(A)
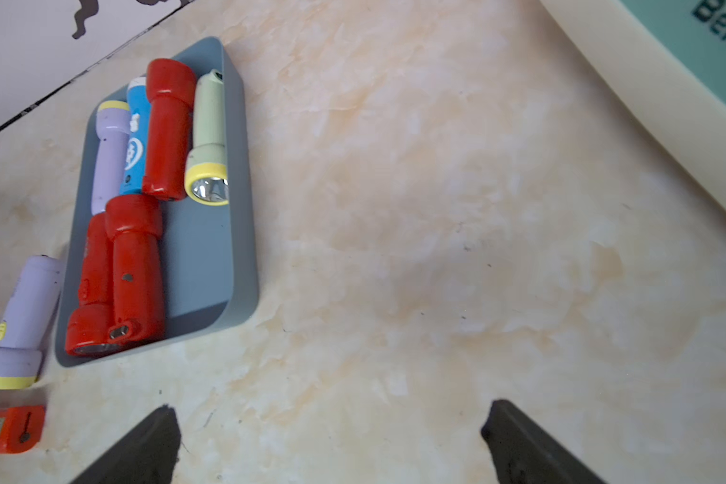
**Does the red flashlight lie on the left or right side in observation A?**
Left.

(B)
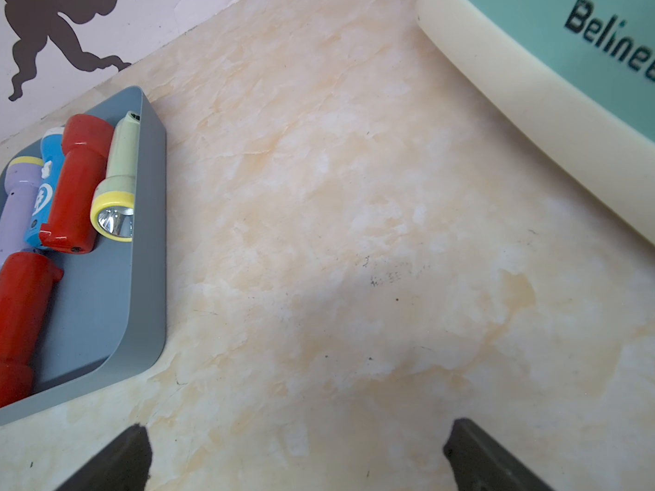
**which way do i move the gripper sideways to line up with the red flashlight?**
Left.

